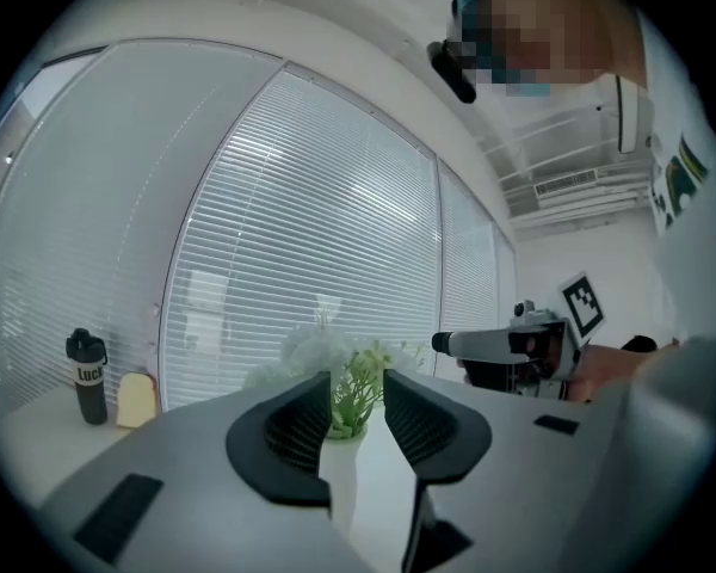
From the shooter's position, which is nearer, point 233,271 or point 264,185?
point 233,271

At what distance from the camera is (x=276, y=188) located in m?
0.516

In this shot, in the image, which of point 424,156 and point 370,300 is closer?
point 370,300

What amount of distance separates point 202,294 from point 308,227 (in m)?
0.373

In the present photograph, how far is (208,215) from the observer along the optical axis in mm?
403

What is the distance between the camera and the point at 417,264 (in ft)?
2.750

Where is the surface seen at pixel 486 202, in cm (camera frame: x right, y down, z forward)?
(135.4, -89.9, 157.1)

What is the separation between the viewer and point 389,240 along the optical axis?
0.756 m

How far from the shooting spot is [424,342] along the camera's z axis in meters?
0.832

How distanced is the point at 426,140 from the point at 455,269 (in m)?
0.944

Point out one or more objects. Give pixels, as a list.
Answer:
- vase (343, 472)

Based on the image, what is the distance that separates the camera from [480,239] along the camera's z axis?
1350 mm

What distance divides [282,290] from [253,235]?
183 millimetres

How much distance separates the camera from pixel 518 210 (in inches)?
90.87

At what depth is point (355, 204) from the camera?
0.675m

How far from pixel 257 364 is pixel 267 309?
16.1cm

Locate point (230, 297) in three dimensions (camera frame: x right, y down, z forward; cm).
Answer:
(-34.5, 3.0, 42.9)

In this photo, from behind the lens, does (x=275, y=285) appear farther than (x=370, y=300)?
No
